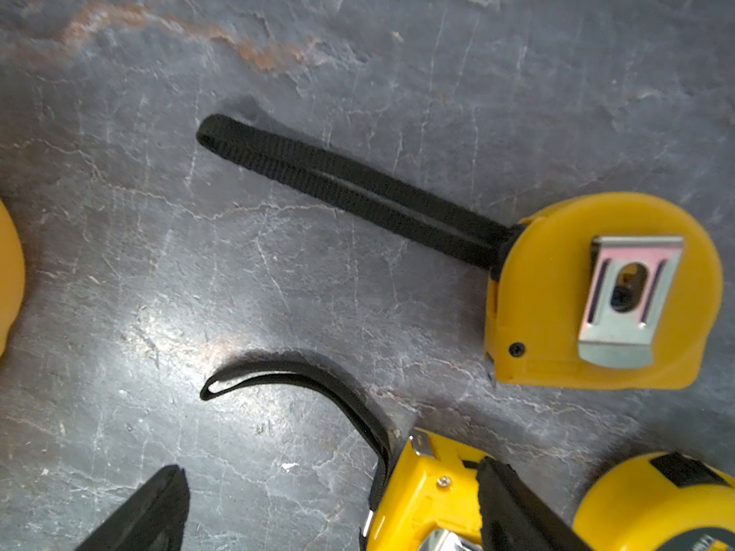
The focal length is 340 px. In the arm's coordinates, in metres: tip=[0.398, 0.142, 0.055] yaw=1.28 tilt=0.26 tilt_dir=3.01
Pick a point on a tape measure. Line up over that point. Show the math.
Tape measure: pixel (604, 290)
Spot straight below the gripper: (336, 406)
Gap right in the picture ≈ 0.074 m
Gap up in the picture ≈ 0.051 m
Picture right, in the arm's axes = (cos(yaw), sin(yaw)) = (cos(1.28), sin(1.28)) = (0.287, 0.958)
Picture up, in the arm's axes = (-sin(yaw), cos(yaw)) = (-0.958, 0.287)
Move = gap right * picture right + gap up * picture up = 0.074 * (0.287, 0.958) + 0.051 * (-0.958, 0.287) = (-0.028, 0.086) m
Target = tip + move = (0.398, 0.142) + (-0.028, 0.086) = (0.370, 0.228) m
Distance to move = sqrt((-0.028)^2 + 0.086^2) = 0.090 m
Lined up before moving (within 0.02 m)? 0.090 >= 0.02, so no
